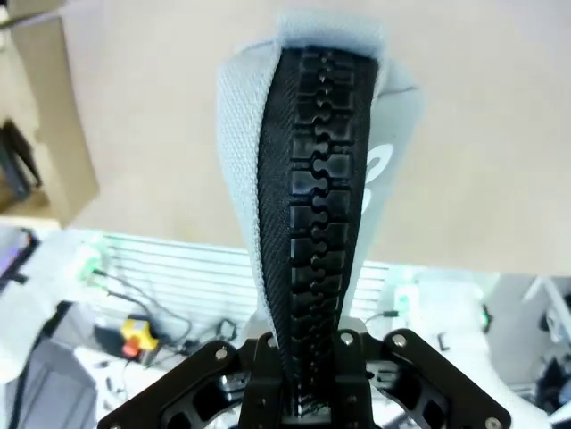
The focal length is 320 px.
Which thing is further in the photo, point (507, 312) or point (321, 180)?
point (507, 312)

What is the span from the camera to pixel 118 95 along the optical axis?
0.304 m

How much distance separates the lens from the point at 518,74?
9.24 inches

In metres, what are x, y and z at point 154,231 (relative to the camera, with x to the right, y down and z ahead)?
(-0.176, 0.013, 0.411)

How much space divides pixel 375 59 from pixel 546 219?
0.391 metres

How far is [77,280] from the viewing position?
594 millimetres

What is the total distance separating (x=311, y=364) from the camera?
9.7cm

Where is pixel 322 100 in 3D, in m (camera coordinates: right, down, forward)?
(0.009, -0.031, 0.078)

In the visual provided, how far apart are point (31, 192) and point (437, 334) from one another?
0.679 metres

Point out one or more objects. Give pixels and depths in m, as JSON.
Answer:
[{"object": "case", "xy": [308, 171], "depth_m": 0.080}]

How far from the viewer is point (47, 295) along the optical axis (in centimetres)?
51.8

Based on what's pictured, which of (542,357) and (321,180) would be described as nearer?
(321,180)

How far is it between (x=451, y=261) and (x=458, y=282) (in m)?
0.200

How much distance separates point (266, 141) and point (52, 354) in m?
3.918

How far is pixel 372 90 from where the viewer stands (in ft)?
0.268

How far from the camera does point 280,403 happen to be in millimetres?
88

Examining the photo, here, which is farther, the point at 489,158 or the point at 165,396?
the point at 489,158

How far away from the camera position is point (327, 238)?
85mm
